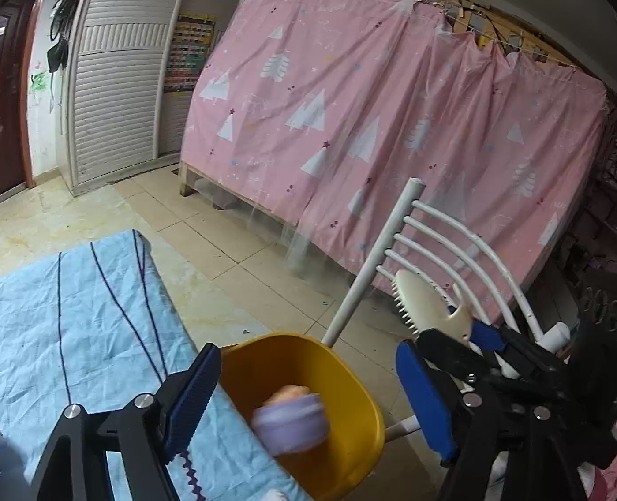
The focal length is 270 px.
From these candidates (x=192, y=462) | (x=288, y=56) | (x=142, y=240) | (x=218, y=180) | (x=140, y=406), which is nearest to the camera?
(x=140, y=406)

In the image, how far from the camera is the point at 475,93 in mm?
810

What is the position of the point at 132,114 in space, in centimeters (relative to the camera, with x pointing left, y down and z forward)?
(126.3, -102.4, 148.3)

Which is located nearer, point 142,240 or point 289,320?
point 142,240

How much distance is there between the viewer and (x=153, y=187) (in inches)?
67.67

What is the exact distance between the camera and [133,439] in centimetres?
4.7

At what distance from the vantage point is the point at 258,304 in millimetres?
1198

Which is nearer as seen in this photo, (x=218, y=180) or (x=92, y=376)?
(x=92, y=376)

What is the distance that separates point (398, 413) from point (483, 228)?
0.87 meters

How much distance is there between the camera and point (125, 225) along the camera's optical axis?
1.33 metres

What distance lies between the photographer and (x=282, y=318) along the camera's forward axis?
1.18 metres

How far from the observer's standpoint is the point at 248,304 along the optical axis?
1182mm

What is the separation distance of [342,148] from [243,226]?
783 millimetres

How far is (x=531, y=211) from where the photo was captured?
832 millimetres

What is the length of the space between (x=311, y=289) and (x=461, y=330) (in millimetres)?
1228

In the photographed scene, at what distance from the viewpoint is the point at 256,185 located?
135.5cm

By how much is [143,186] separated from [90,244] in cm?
181.4

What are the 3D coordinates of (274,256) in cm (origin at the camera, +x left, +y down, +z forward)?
(18.5, 3.0, 149.3)

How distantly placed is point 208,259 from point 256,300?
0.35 m

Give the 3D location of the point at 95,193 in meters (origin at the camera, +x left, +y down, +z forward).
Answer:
(1.534, -0.456, 1.485)

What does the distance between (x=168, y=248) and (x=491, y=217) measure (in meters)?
1.55

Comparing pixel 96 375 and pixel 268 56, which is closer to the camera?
pixel 96 375

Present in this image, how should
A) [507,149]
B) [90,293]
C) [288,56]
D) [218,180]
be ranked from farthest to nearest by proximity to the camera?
[218,180]
[288,56]
[507,149]
[90,293]
